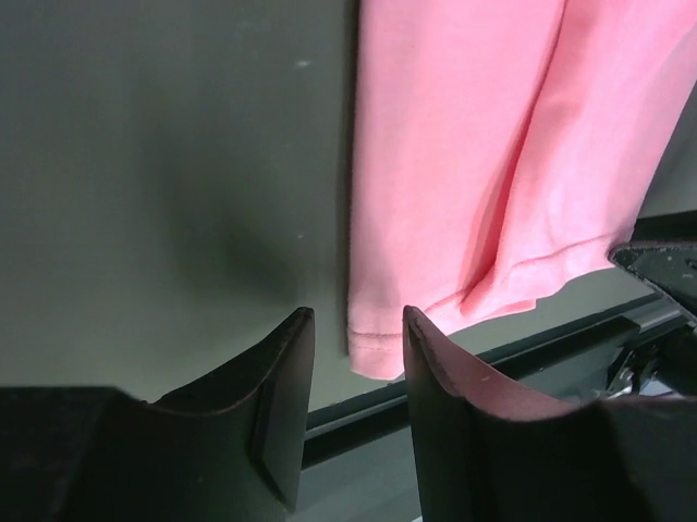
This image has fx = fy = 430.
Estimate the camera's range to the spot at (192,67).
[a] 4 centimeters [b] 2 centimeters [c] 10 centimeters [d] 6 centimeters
c

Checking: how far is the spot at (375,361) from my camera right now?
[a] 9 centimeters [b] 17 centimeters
b

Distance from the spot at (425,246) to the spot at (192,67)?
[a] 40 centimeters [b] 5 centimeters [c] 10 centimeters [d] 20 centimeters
c

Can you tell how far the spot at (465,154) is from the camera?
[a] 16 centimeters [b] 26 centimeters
a

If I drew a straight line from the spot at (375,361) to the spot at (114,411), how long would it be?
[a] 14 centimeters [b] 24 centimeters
a

